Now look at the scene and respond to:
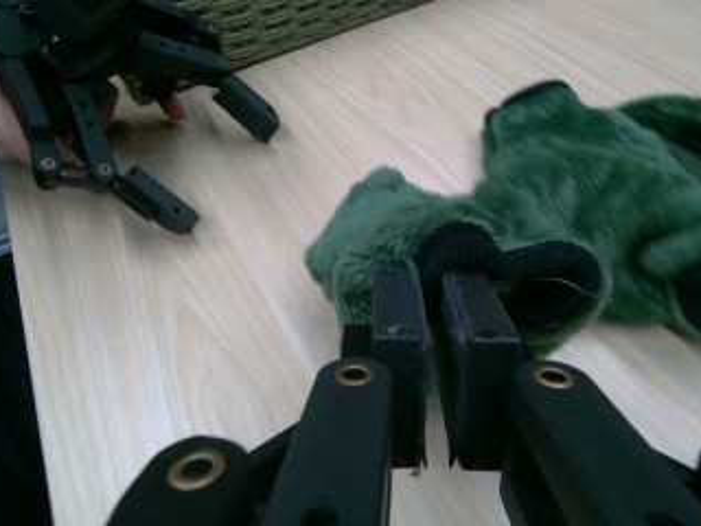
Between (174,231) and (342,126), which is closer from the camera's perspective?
(174,231)

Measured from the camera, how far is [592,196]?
190 millimetres

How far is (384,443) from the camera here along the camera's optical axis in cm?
5.6

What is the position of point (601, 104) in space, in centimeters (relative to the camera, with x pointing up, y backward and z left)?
(10.1, -29.3, -16.0)

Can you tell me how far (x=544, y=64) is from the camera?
0.33m

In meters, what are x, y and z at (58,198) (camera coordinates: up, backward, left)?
(0.039, -0.297, 0.176)

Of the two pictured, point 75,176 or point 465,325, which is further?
point 75,176

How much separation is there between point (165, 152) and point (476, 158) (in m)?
0.20

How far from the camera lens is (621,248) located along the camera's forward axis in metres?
0.18

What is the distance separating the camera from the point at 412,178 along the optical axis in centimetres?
27.1

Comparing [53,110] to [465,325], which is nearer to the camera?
[465,325]

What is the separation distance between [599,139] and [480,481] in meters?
0.17

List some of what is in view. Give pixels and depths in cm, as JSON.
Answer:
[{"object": "black cuff", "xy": [529, 268], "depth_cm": 10.6}]

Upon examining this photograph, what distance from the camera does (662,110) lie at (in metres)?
0.25

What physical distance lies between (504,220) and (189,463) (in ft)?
0.55

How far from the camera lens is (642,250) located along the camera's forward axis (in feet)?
0.59

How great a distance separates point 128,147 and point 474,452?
1.034 feet

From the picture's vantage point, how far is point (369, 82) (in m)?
0.34
